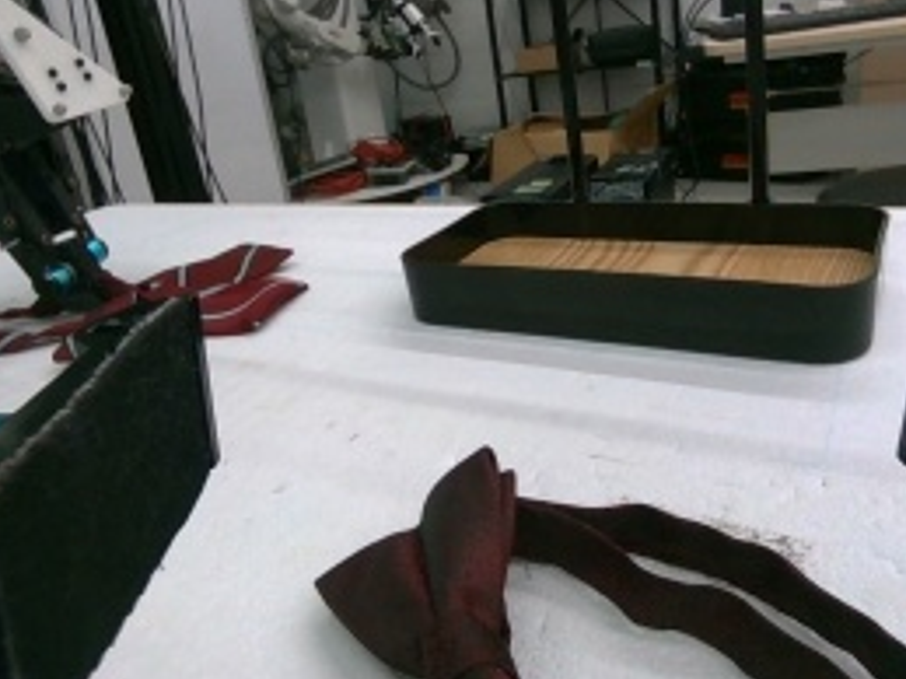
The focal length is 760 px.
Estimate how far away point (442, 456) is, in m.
0.245
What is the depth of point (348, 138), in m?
3.187
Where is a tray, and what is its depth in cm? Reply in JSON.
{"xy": [778, 285], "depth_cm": 26.0}
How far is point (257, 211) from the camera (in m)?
0.623
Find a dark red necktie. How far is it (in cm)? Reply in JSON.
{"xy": [411, 593], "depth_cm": 15.8}
